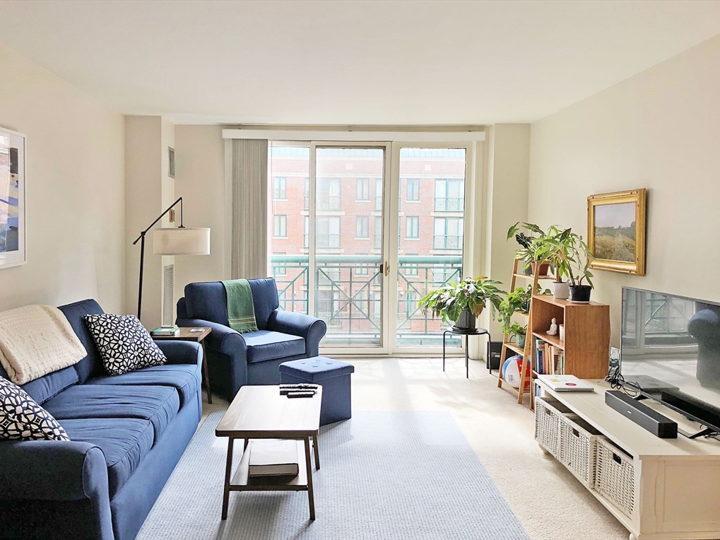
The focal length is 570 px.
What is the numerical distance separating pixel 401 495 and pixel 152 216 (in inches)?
140

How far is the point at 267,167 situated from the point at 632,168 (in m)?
3.38

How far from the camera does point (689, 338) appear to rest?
8.75ft

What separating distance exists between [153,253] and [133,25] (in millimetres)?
2343

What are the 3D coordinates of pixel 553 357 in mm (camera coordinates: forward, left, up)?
(4081, -1394, -633)

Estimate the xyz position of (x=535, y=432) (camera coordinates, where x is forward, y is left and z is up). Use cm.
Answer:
(361, -112, -103)

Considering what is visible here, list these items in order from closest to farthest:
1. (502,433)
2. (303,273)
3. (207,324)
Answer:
(502,433) → (207,324) → (303,273)

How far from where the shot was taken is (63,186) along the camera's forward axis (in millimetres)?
3984

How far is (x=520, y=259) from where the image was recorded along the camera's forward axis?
462cm

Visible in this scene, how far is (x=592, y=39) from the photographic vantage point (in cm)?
301

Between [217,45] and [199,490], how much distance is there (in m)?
2.42

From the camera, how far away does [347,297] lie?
598 centimetres

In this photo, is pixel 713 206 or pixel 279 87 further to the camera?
pixel 279 87

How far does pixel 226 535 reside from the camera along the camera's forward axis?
2.53m

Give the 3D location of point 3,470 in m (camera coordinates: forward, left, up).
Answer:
(2.07, 1.30, -0.73)

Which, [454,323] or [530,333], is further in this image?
[454,323]

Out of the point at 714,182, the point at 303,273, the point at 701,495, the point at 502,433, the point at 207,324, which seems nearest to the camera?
the point at 701,495

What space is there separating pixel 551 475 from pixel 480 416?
1.00m

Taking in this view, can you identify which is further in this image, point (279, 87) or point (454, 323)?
point (454, 323)

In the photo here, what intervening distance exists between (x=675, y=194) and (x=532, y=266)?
1.57 metres

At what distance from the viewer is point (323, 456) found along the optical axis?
340 centimetres

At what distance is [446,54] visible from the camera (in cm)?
330

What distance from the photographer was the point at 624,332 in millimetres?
3237
